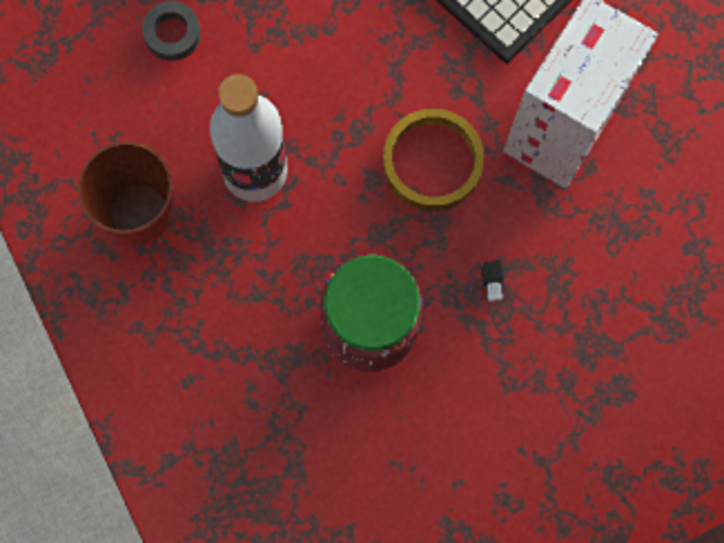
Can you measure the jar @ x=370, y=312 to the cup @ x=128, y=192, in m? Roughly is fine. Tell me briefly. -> That's roughly 0.3m.
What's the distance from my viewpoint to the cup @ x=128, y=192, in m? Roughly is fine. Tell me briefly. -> 1.4m, roughly.
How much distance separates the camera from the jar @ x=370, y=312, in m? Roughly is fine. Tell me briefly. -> I'd say 1.3m.
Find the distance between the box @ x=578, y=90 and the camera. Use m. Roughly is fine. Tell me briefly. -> The box @ x=578, y=90 sits about 1.2m away.
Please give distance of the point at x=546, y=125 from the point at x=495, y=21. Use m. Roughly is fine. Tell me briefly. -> I'd say 0.2m.
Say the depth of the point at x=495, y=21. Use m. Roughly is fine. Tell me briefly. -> 1.4m, roughly.
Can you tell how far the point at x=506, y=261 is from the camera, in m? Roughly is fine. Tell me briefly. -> About 1.4m.
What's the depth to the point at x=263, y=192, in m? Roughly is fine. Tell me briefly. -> 1.4m, roughly.
